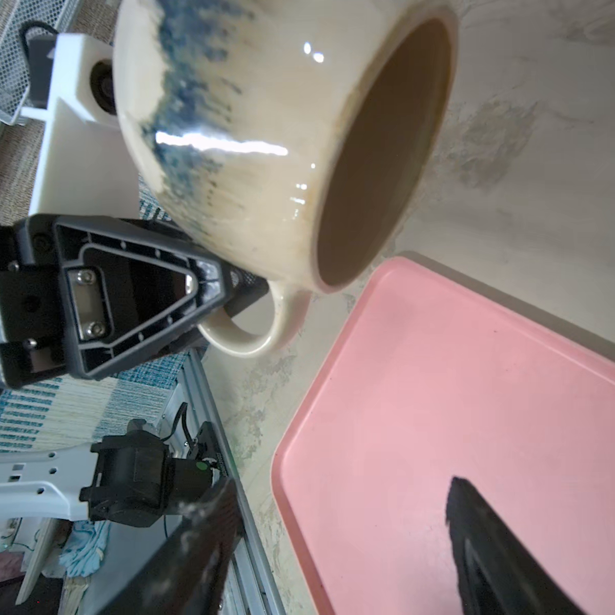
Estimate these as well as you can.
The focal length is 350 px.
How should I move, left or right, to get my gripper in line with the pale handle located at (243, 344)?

left

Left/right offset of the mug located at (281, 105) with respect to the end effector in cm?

1.2 left

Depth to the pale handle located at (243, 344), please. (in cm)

14.4

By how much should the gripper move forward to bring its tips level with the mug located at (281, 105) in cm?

2.3

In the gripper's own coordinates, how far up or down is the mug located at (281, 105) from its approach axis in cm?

8.9 up

